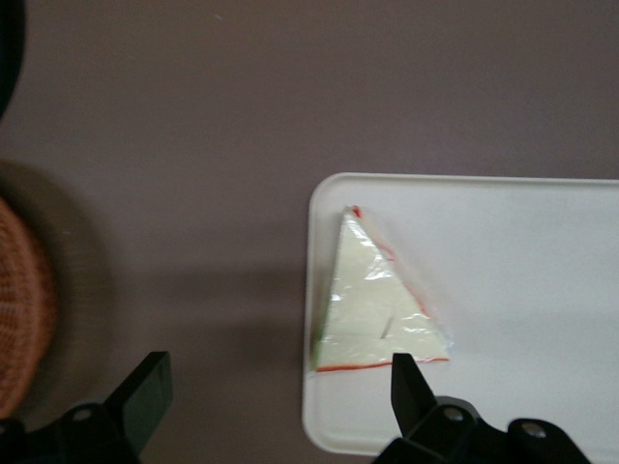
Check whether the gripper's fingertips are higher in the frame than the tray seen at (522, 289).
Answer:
no
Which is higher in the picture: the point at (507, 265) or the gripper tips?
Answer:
the point at (507, 265)
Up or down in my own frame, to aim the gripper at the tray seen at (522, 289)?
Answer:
down
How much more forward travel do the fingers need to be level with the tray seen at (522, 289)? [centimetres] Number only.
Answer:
17.5
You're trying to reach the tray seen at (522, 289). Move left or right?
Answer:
right
